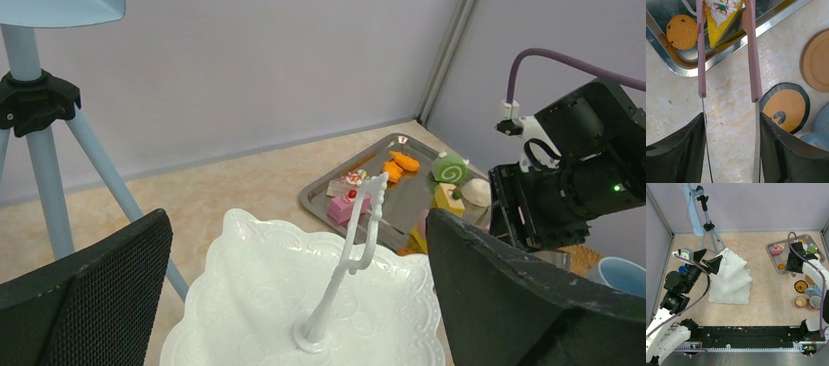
the spot at column 424, row 262 or the white tiered stand at pixel column 267, row 326 farther away = spot at column 424, row 262
depth to the spot at column 645, row 126 (millimetres) = 388
lens-to-spot at column 348, row 289 distance (millimetres) = 283
camera range gap the spot at column 581, row 11 over the spot at column 55, row 281 (millimetres) = 662
relative depth the spot at column 41, row 156 wrt the spot at column 50, row 289 (millimetres) = 248
distance from the spot at column 50, row 289 to the white tiered stand at pixel column 267, row 326 (millimetres) = 182
